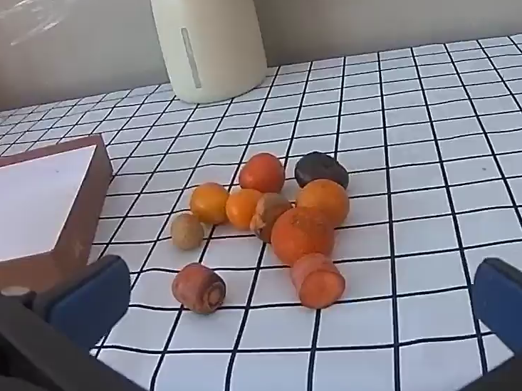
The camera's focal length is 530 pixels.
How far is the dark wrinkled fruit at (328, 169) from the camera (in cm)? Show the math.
Actual size: about 4.2 cm
Edges: (295, 168), (347, 171)
Size in the image = sqrt((347 - 295)^2 + (171 - 168)^2) = 52 px
Depth = focal length * actual size / size in the image = 530 * 4.2 / 52 = 42.8 cm
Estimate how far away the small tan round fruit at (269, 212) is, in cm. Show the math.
Actual size: about 3.4 cm
Edges: (255, 233), (281, 195)
Size in the image = sqrt((281 - 255)^2 + (233 - 195)^2) = 46 px
Depth = focal length * actual size / size in the image = 530 * 3.4 / 46 = 39.2 cm
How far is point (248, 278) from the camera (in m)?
0.359
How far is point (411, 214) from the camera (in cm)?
39.3
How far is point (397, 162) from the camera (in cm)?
46.5
